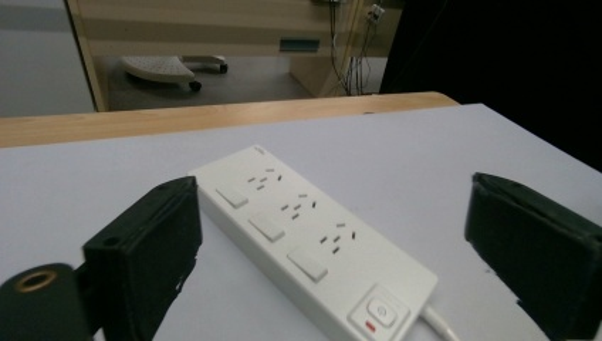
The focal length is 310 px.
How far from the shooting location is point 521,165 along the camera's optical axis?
439 millimetres

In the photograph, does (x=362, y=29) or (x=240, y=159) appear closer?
(x=240, y=159)

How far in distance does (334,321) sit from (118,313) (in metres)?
0.16

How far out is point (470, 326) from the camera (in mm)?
233

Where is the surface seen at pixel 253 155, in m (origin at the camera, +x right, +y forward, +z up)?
(-0.049, 0.313, 0.015)

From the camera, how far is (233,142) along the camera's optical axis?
36.6cm

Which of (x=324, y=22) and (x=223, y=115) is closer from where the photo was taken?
(x=223, y=115)

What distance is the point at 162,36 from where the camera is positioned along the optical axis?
1.26 m

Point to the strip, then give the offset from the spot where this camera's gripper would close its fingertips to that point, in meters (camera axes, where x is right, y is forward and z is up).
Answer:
(305, 242), offset (-0.006, 0.124, -0.048)

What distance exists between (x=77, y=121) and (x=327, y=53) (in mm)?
1415

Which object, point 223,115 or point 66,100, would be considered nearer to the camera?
point 223,115

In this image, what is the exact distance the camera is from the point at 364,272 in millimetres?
226

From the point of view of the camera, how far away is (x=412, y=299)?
21.5 cm

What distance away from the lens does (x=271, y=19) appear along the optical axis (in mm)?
1394

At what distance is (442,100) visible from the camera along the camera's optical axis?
0.65m

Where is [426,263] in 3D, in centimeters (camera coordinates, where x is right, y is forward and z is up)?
(11.1, 27.3, -8.2)

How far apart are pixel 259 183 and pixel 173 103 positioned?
1572mm

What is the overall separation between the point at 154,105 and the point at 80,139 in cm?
138.8
